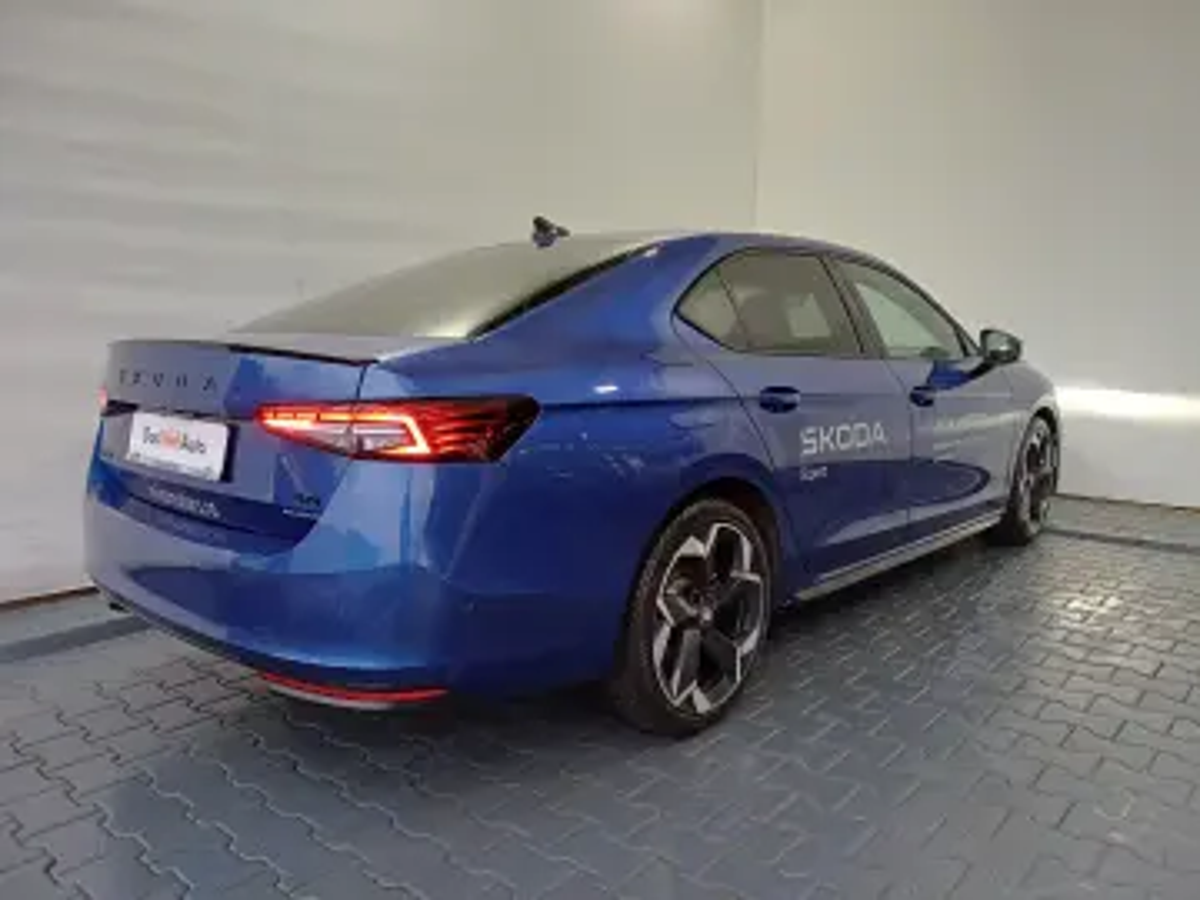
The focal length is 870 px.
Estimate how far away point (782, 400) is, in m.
2.459
